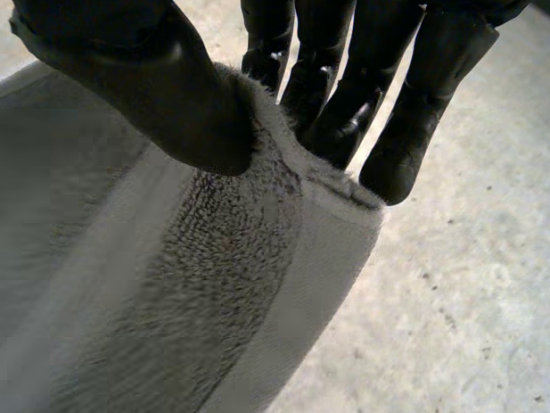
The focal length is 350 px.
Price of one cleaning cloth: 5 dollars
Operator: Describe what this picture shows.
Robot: A black robotic hand grips the edge of a gray, fuzzy cloth that looks like a towel, above a pale speckled surface.
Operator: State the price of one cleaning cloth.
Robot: 5 dollars
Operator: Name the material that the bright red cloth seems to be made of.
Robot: The cloth is gray, not red; it looks like terry fabric.
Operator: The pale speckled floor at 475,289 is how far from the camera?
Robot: The camera is separated from the pale speckled floor at 475,289 by 61.2 centimeters.
